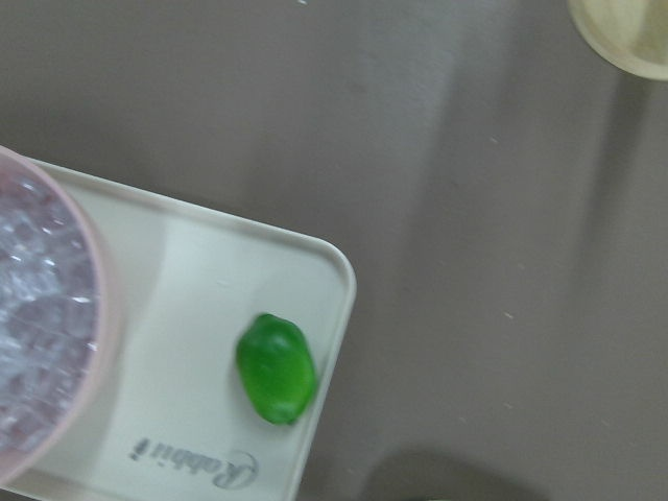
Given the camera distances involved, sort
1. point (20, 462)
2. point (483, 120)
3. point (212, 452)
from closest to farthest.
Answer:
point (20, 462)
point (212, 452)
point (483, 120)

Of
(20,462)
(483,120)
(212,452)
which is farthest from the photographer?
(483,120)

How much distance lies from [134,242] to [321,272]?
138 millimetres

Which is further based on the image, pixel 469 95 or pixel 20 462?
pixel 469 95

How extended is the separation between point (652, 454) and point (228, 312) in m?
0.318

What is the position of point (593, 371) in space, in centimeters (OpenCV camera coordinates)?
(18.5, 8.7, 34.5)

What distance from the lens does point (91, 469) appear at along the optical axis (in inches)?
13.27

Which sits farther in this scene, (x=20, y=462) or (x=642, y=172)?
(x=642, y=172)

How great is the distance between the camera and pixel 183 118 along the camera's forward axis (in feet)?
1.178

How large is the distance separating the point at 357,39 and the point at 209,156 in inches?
5.59

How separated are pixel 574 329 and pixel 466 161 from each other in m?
0.144

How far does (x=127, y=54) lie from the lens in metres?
0.363

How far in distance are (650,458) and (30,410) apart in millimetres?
411

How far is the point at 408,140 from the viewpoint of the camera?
1.175 ft

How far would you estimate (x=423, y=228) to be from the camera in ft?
1.158

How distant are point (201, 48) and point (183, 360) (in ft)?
0.759

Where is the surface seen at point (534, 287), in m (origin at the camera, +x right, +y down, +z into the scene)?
(0.144, 0.028, 0.349)

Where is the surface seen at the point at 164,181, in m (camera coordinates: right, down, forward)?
(-0.126, -0.050, 0.355)

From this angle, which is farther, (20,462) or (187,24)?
(187,24)

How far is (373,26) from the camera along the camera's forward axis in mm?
365

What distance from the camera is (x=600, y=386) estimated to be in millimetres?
344

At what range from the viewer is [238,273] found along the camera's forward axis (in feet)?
1.143

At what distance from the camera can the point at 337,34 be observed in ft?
1.195
